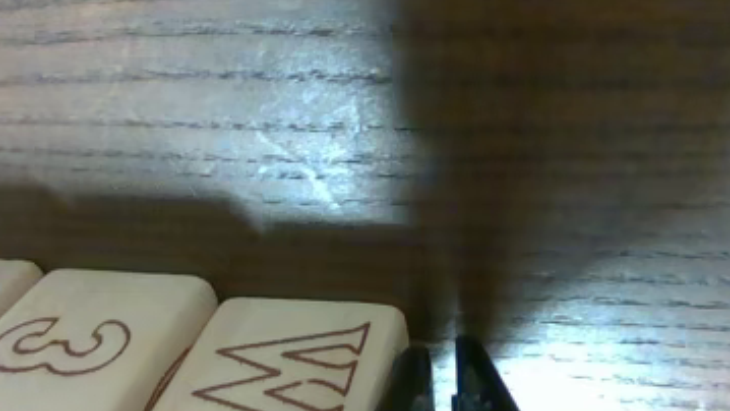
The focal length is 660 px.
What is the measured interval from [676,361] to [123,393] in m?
0.074

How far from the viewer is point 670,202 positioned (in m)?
0.079

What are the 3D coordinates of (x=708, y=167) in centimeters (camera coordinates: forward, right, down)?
(7.5, 4.1, -0.4)

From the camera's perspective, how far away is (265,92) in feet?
0.279

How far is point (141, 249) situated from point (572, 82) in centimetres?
6.9

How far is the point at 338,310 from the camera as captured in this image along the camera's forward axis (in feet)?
0.326

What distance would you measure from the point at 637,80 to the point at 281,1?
4.2cm

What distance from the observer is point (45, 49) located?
0.295ft

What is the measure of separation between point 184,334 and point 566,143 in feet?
0.197

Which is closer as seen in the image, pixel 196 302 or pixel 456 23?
pixel 456 23

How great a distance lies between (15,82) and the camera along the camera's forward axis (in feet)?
0.309

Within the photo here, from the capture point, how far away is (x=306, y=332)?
0.317ft

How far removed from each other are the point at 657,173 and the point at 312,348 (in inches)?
2.02

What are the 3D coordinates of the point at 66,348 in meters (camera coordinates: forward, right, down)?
(0.095, -0.040, 0.019)

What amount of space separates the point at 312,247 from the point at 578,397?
4.6cm

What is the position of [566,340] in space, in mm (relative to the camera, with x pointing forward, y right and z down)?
(94, 29, 19)

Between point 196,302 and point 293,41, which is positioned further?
point 196,302

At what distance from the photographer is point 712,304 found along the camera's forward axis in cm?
8.5

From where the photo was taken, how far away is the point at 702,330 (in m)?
0.088

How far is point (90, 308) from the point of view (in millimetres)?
102
